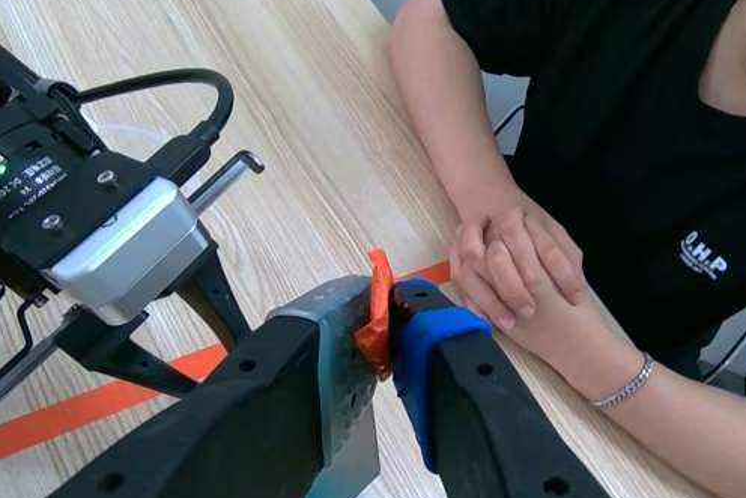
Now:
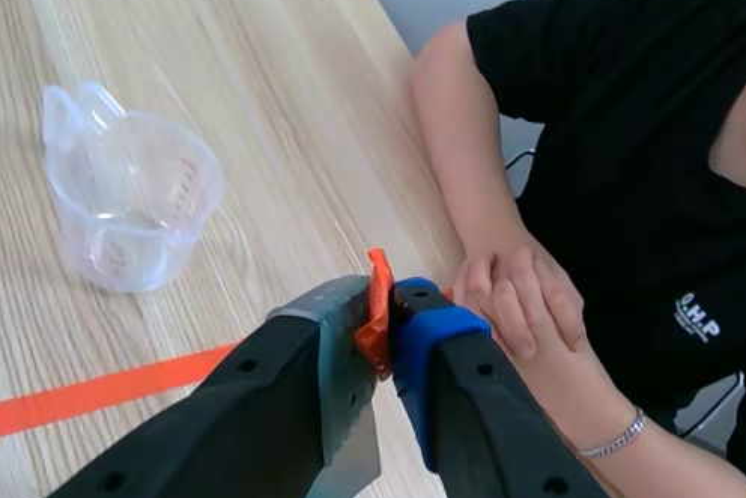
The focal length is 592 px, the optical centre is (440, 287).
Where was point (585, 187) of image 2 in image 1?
[576, 136]
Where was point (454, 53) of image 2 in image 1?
[428, 15]
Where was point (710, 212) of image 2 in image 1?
[704, 147]
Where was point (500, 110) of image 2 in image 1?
[481, 68]
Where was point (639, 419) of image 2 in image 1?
[648, 364]
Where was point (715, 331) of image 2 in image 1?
[722, 267]
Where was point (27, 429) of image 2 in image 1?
[48, 440]
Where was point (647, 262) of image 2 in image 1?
[646, 205]
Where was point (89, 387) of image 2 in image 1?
[101, 393]
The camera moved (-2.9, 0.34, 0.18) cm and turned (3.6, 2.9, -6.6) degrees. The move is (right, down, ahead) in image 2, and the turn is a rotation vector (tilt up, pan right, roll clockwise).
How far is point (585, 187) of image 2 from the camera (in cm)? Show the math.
Same point in image 1: (576, 136)
Lens distortion: small
With the camera's turn undone = (576, 136) rotated by (-3.6, -2.9, 6.6) degrees = (557, 191)
Disparity in x = 557 - 585 = -28 px
Pixels from centre = 557 - 440 = 117 px
Depth = (focal length · move right - pixels from centre · move ahead) / disparity = (592 · (-2.9) - 117 · 0.18) / (-28) = (-1716.8 - 21.06) / (-28) = -1737.86 / (-28) = 62.1 cm
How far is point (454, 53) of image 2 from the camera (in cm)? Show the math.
Same point in image 1: (428, 15)
Lens distortion: small
With the camera's turn undone = (428, 15) rotated by (-3.6, -2.9, 6.6) degrees = (427, 57)
Disparity in x = 427 - 454 = -27 px
Pixels from centre = 427 - 440 = -13 px
Depth = (focal length · move right - pixels from centre · move ahead) / disparity = (592 · (-2.9) - (-13) · 0.18) / (-27) = (-1716.8 - (-2.34)) / (-27) = -1714.46 / (-27) = 63.5 cm
